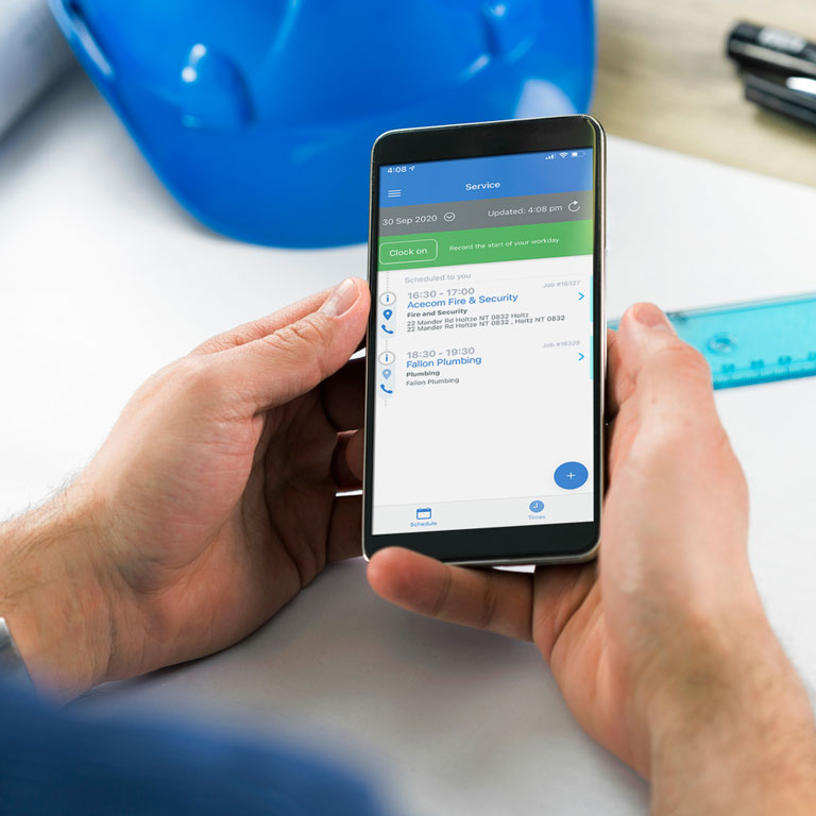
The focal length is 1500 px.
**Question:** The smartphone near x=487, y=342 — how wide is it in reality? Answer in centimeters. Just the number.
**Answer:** 7.6

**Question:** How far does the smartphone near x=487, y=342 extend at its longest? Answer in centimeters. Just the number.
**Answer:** 14.2

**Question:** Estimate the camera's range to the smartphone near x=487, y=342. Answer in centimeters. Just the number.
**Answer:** 48.4

